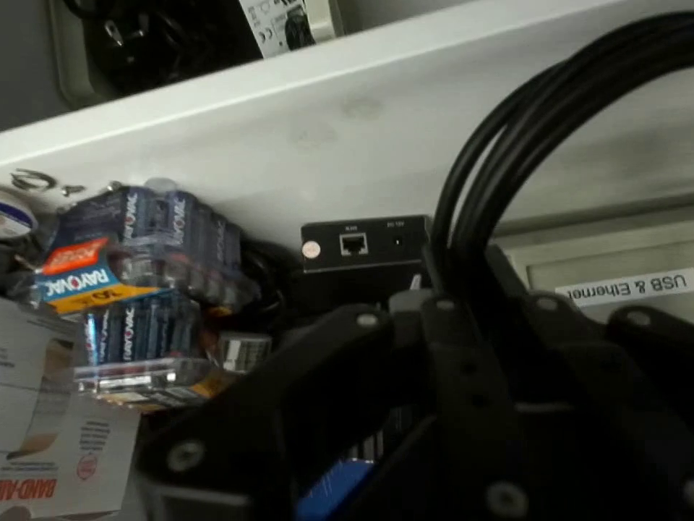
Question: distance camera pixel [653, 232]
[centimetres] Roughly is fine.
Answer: 29 cm

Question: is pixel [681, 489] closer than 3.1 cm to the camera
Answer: no

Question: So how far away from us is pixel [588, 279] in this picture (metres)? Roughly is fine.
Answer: 0.29 m

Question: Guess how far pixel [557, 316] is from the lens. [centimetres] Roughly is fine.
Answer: 12 cm

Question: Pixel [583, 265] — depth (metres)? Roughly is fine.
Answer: 0.29 m

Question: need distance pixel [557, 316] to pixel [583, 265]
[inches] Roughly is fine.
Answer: 8 in

